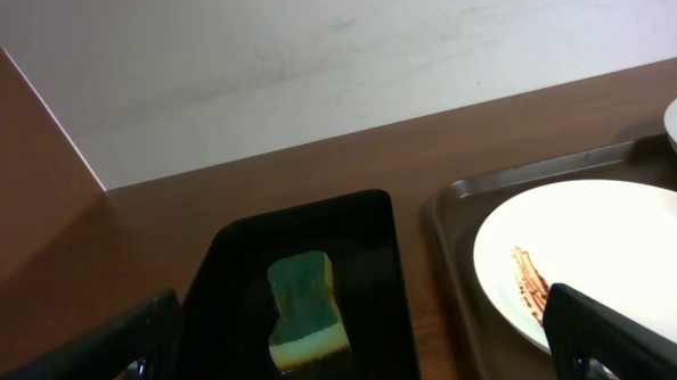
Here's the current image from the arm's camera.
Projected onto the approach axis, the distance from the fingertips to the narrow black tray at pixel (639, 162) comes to 27.5 centimetres.
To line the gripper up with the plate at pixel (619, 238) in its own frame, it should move 20.9 centimetres right and 10.7 centimetres down.
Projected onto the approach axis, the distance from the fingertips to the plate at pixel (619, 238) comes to 17.9 centimetres.
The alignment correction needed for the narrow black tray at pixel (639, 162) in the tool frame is 28.2 centimetres right and 8.1 centimetres down.
